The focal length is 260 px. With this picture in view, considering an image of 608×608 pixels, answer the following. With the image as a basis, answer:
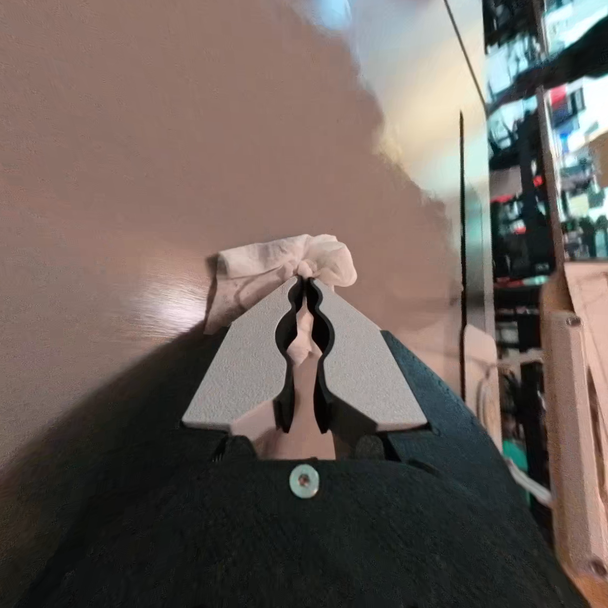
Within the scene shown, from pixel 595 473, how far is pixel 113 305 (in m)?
0.35

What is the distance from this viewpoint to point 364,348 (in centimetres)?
8.7

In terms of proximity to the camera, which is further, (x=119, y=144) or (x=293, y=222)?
(x=293, y=222)

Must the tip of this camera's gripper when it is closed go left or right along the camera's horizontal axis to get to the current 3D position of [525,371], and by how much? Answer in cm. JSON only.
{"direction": "right", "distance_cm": 113.0}

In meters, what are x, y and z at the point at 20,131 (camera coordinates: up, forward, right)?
(0.055, 0.081, -0.090)

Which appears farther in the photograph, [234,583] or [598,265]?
[598,265]

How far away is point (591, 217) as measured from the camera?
5.330 feet

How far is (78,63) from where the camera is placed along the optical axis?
0.09 meters

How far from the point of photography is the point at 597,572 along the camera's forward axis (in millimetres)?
193

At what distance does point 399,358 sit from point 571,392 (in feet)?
0.87

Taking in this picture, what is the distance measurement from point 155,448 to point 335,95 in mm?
247

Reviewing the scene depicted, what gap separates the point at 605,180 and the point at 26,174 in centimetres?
207.1

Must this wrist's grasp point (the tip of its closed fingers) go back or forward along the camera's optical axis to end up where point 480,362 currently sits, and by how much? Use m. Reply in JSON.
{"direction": "forward", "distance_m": 0.224}

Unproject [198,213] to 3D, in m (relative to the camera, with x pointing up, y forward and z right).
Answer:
(0.042, 0.117, -0.049)

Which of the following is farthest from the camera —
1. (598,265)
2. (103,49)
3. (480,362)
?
(480,362)

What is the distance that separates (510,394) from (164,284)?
2.00m

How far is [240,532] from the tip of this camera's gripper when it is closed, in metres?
0.12

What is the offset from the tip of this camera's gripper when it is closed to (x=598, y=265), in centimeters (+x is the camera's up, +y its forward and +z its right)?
(2.5, 10.8, 30.1)

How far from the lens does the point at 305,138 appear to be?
171 millimetres

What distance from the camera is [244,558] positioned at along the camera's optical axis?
41 millimetres

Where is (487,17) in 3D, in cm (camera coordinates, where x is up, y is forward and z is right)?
(274.0, 243.7, 175.3)

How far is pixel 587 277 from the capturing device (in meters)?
0.26

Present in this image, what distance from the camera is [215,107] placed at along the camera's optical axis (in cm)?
12.8

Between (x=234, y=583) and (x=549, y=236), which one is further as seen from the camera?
(x=549, y=236)

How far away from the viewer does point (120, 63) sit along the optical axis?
0.331ft

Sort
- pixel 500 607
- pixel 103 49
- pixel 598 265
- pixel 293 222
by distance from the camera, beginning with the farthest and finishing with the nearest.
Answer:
pixel 598 265 → pixel 293 222 → pixel 103 49 → pixel 500 607

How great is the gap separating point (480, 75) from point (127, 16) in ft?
2.50
